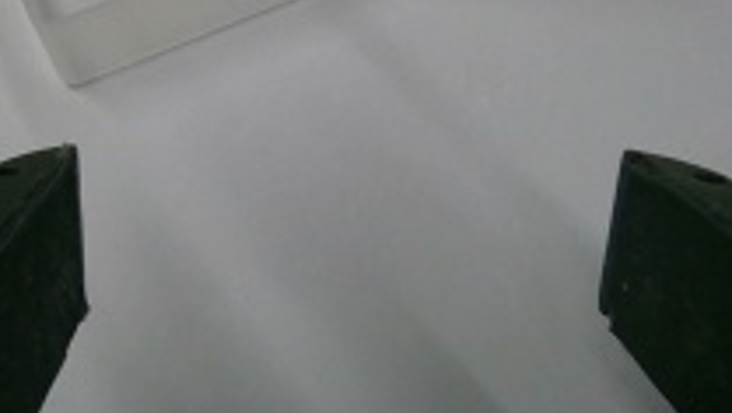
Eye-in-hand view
i need the depth for point (x=411, y=127)
Give it in centimetres. Number only.
=> 15.3
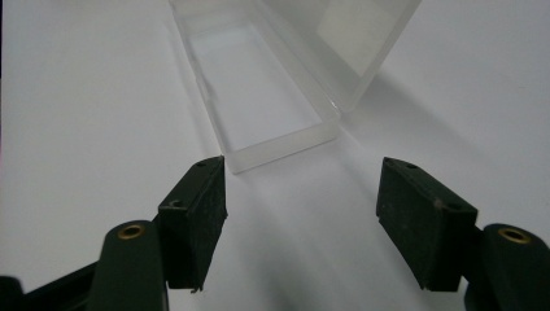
i need the depth for point (x=310, y=18)
Give it in centimetres. Number only.
=> 18.9
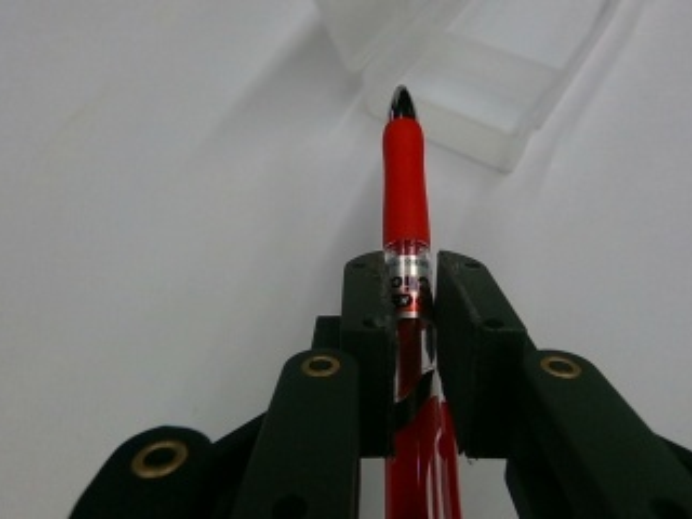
i need the depth for point (x=100, y=78)
Give it in centimetres. Number only.
=> 24.8
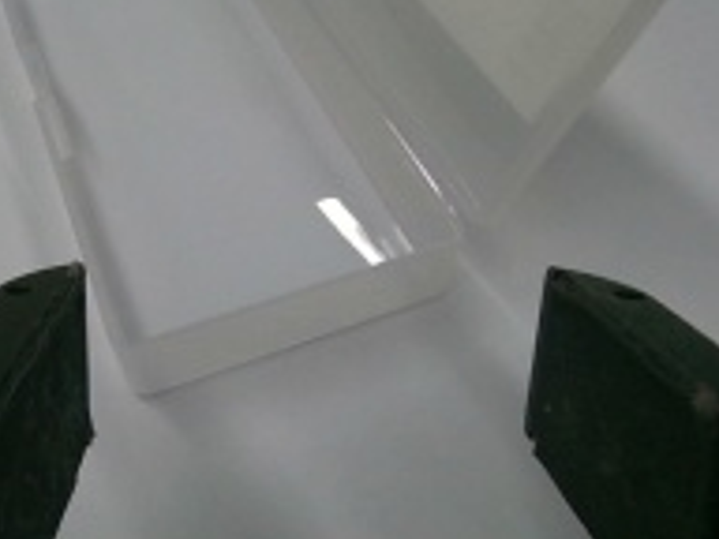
i need the depth for point (x=297, y=406)
Give it in centimetres. Number only.
=> 15.6
